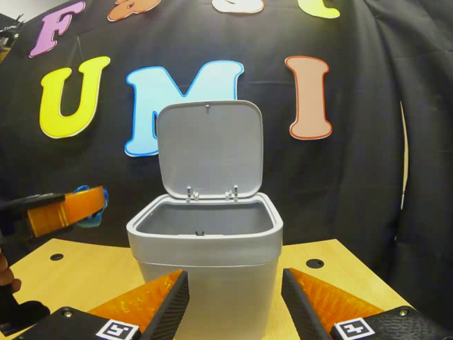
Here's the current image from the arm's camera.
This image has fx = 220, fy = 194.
Prompt: Judging by the image, how wide do you think the lid is?
Response: 18.5 centimeters.

Prompt: distance from camera to the lid?
Response: 37.4 centimeters.

